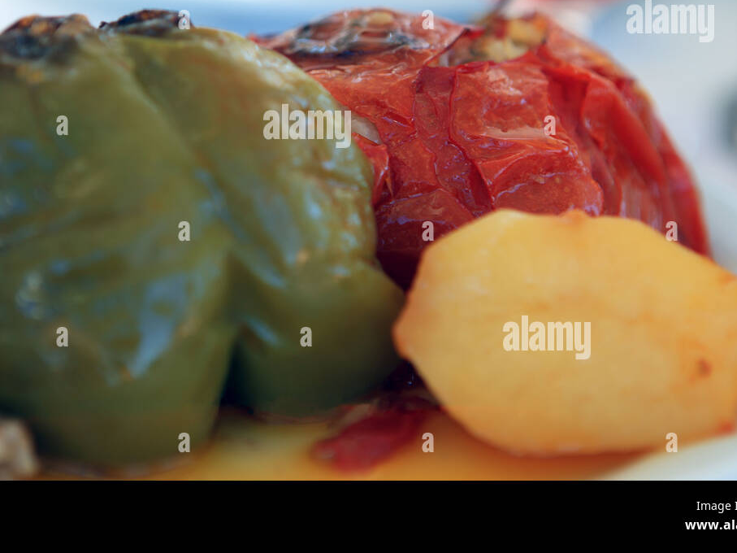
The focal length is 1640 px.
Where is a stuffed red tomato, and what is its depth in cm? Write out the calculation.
Position in the image: (491, 127)
Edges: (260, 41), (694, 187)
Apparent size = √((694 − 260)² + (187 − 41)²) = 458 px
Real size ≈ 7.5 cm
Distance = focal length × real size ÷ apparent size = 1640 × 7.5 ÷ 458 = 26.9 cm
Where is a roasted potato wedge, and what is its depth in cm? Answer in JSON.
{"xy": [581, 334], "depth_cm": 23.6}
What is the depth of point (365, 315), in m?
0.240
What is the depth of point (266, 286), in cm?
23.4
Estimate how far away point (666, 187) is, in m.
0.282
